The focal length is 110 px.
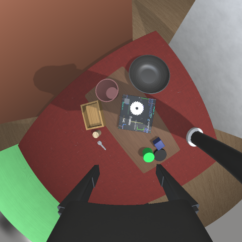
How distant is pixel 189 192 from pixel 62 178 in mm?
2065

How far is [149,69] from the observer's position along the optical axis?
1.361 feet

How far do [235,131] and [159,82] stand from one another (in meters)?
0.632

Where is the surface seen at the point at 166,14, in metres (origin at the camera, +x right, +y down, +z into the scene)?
(0.681, -1.684, 1.061)

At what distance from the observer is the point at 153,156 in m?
0.415

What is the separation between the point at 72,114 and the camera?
485mm

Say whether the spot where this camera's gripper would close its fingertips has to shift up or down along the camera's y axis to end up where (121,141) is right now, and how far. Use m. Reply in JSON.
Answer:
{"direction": "down", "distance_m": 0.029}

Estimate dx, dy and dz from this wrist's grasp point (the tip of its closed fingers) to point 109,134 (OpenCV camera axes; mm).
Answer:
(-57, 1, 354)

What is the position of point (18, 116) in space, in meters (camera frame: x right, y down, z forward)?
(-0.875, -0.040, 0.663)

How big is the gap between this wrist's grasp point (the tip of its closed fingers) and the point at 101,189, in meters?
0.535

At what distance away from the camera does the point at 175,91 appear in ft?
1.378

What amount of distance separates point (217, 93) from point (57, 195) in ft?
4.297

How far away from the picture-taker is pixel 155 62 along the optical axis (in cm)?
39.1

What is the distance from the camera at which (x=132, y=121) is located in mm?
434

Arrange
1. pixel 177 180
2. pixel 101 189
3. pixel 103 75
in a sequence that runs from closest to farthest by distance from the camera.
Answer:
pixel 103 75, pixel 177 180, pixel 101 189

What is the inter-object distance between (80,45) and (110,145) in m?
0.587

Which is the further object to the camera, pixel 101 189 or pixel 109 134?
pixel 101 189

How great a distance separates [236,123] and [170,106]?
0.503 metres

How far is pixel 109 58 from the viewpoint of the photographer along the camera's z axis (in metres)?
0.431

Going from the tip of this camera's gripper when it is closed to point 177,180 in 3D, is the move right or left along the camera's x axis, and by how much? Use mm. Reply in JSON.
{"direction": "right", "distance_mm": 288}

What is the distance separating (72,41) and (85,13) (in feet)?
0.568

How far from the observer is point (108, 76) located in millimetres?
442

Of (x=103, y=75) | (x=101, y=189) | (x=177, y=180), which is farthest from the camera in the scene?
(x=101, y=189)

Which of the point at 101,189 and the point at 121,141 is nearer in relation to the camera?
the point at 121,141

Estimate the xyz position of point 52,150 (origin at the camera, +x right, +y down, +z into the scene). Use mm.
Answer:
(-390, 169, 533)

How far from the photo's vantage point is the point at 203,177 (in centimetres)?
137.6
